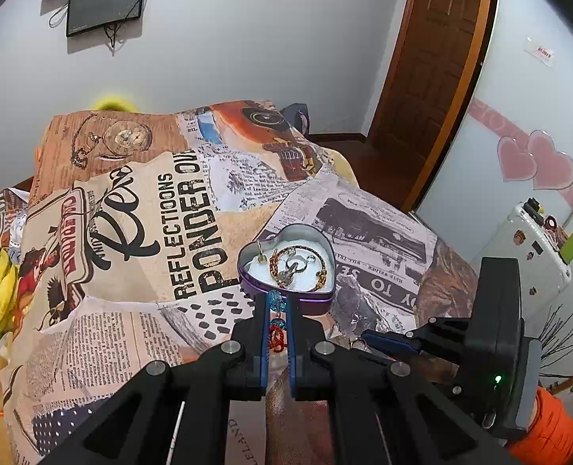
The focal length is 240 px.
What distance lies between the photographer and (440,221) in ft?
3.720

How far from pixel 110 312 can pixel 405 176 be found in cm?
214.5

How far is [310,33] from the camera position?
1.209 meters

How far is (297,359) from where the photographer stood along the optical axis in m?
0.074

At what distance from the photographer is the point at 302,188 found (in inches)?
15.54

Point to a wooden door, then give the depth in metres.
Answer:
[433,83], 1.345 metres

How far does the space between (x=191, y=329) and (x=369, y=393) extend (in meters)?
0.187

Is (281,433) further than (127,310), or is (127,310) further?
(127,310)

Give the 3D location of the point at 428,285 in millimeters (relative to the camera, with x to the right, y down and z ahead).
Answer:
(178, 65, 262)

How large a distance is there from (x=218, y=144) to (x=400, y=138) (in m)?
1.773

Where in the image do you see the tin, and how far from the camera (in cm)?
(318, 298), 21.2 cm

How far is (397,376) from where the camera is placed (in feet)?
0.199

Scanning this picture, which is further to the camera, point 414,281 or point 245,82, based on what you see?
point 245,82

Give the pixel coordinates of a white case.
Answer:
(528, 257)

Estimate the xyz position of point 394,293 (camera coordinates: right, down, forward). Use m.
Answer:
(0.121, 0.067, 0.248)

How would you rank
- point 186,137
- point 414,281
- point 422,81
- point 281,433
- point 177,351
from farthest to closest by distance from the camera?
point 422,81 > point 186,137 > point 414,281 > point 177,351 > point 281,433

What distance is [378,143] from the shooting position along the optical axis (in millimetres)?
2035

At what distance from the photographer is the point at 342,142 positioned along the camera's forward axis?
2104 millimetres

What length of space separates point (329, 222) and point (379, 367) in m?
0.276

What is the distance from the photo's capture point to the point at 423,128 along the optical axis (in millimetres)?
1585
